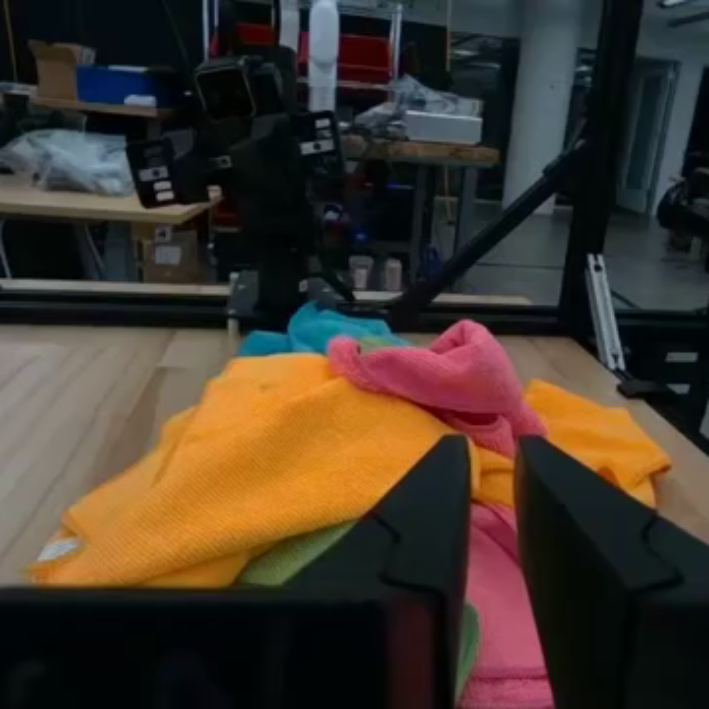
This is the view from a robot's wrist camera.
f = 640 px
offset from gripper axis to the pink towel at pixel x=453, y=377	Left: 1 cm, down: 8 cm.
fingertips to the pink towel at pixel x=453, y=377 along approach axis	25 cm.
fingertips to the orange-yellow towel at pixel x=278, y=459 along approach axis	18 cm.
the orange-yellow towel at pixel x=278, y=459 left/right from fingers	Left: 9 cm.
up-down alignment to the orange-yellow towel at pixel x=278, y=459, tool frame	Down: 10 cm.
